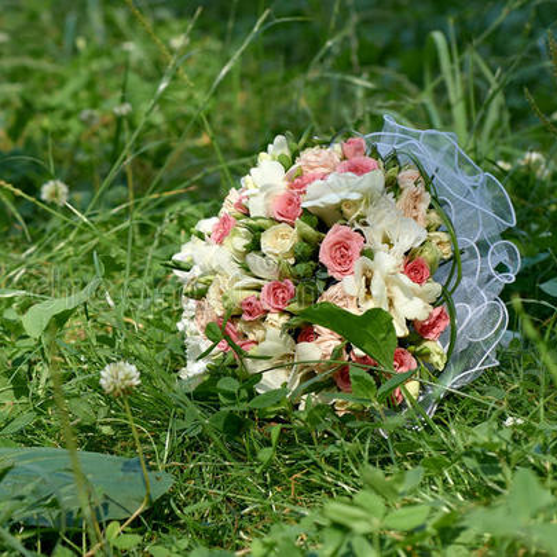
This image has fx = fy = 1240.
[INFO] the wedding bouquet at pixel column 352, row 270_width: 234 mm
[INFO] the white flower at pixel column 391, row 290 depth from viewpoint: 846 mm
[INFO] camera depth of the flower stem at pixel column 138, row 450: 808 mm
